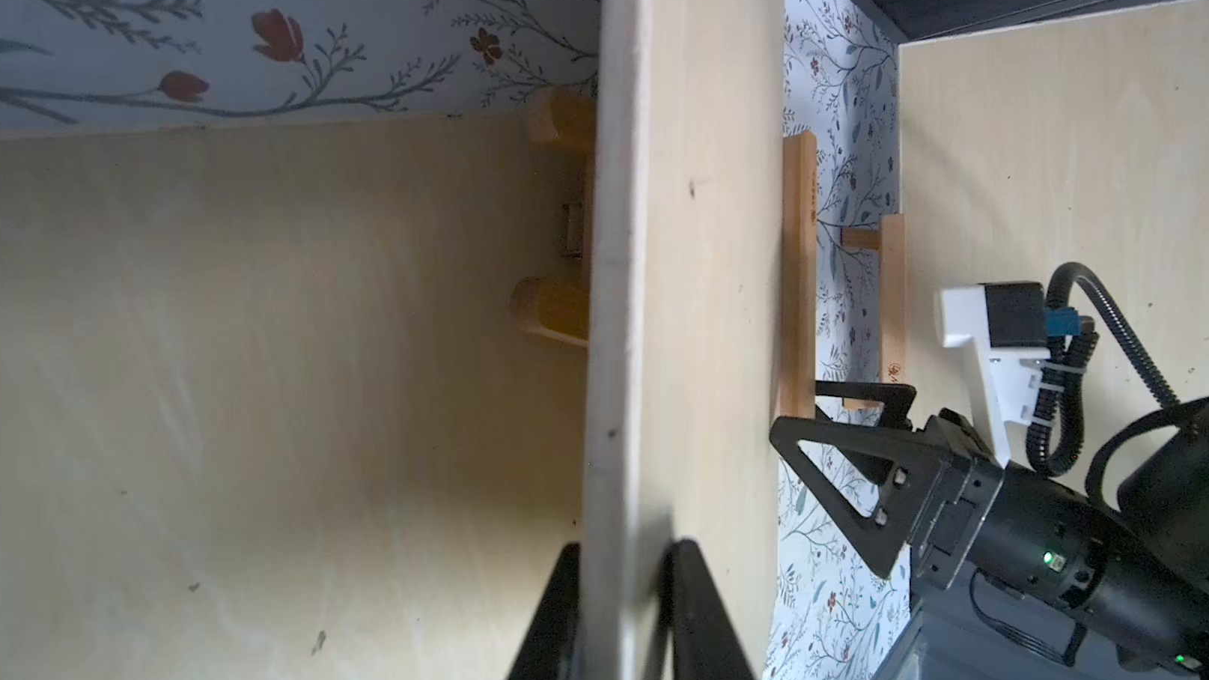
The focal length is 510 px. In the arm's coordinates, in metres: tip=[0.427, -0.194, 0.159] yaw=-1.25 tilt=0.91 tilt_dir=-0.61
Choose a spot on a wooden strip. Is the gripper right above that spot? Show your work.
Wooden strip: at (801, 171)
Where the gripper would land: (391, 446)
Gap right in the picture ≈ 0.247 m
Gap up in the picture ≈ 0.121 m
Picture right, in the arm's axes = (cos(yaw), sin(yaw)) = (cos(-1.25), sin(-1.25)) = (0.315, -0.949)
Picture up, in the arm's axes = (-sin(yaw), cos(yaw)) = (0.949, 0.315)
Move = gap right × picture right + gap up × picture up = 0.247 × (0.315, -0.949) + 0.121 × (0.949, 0.315) = (0.193, -0.196) m
Goal = tip + move = (0.427, -0.194) + (0.193, -0.196) = (0.620, -0.390) m
Distance to move = √(0.193² + (-0.196)²) = 0.275 m
Lined up (within 0.02 m)? 0.275 ≥ 0.02, so no
